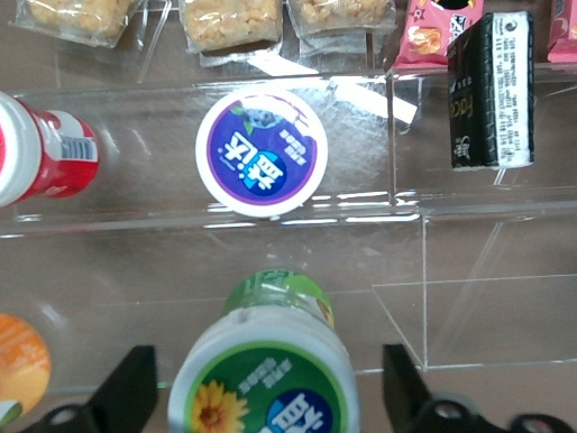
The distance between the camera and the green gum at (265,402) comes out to 12.2 cm.
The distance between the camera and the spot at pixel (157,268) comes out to 35.2 cm.
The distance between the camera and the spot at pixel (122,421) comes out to 11.7 cm.
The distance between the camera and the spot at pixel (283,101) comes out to 17.7 cm.
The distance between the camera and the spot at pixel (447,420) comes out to 9.5 cm.
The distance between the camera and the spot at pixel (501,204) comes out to 34.5 cm.
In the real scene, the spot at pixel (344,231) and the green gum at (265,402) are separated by 23.5 cm, point to point.
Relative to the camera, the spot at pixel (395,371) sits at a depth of 12.1 cm.
